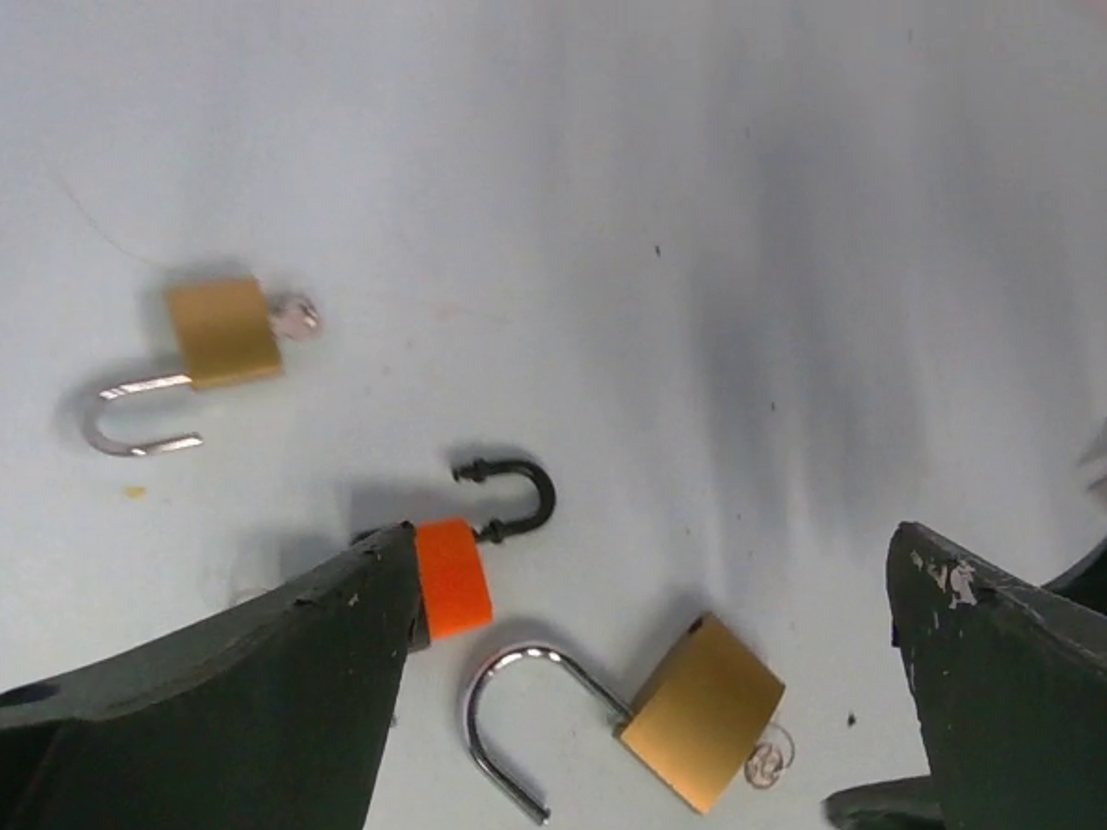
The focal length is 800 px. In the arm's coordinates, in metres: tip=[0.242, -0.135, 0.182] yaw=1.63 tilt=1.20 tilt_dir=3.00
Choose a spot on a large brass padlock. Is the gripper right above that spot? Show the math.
Large brass padlock: at (694, 721)
Where the gripper would land: (449, 614)
Offset right in the image ≈ 0.103 m
Offset up in the image ≈ -0.038 m
Image right, in the arm's axes = (cos(yaw), sin(yaw)) = (cos(1.63), sin(1.63)) = (-0.059, 0.998)
Image up, in the arm's axes = (-sin(yaw), cos(yaw)) = (-0.998, -0.059)
Move = offset right · image right + offset up · image up = 0.103 · (-0.059, 0.998) + (-0.038) · (-0.998, -0.059) = (0.032, 0.105) m
Goal = tip + move = (0.242, -0.135) + (0.032, 0.105) = (0.274, -0.030) m
Distance to move = √(0.032² + 0.105²) = 0.110 m
Lined up (within 0.02 m)? 0.110 ≥ 0.02, so no
